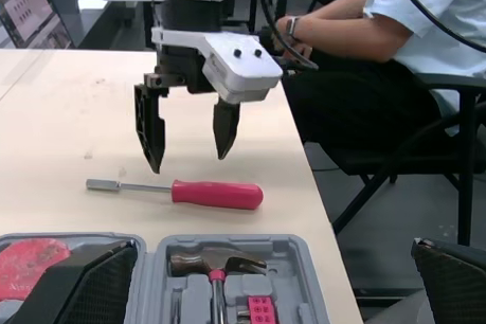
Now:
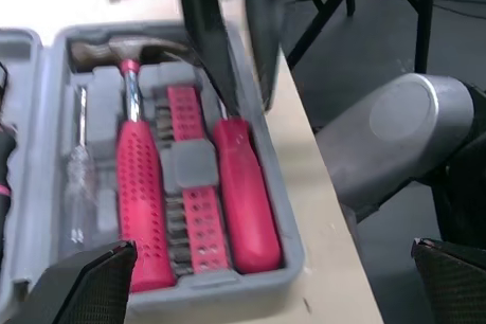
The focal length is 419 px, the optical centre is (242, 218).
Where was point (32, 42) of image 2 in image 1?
[139, 249]
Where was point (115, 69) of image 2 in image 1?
[205, 276]
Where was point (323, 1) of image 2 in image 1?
[369, 177]
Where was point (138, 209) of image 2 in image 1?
out of view
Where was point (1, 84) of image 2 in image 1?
hidden
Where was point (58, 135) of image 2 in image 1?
out of view
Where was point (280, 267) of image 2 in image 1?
out of view
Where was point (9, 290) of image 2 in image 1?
out of view
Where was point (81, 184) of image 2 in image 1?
out of view
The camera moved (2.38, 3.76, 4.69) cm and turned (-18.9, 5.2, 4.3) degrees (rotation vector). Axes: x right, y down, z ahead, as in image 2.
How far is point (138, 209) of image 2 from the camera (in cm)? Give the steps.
Match in image 1: out of view, so can't triangulate
Depth ≈ 20.5 cm
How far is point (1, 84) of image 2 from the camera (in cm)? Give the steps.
Match in image 1: hidden, so can't triangulate
Depth ≈ 24.6 cm
